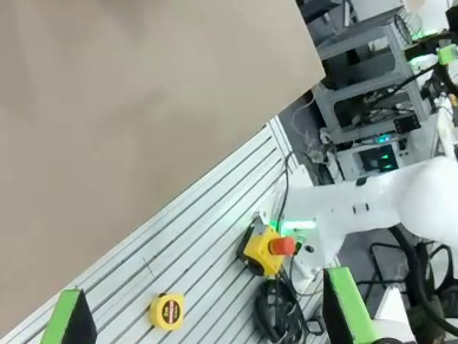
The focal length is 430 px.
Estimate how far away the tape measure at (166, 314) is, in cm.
70.9
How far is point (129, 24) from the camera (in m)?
0.565
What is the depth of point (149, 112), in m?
0.565
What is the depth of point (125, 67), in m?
0.548
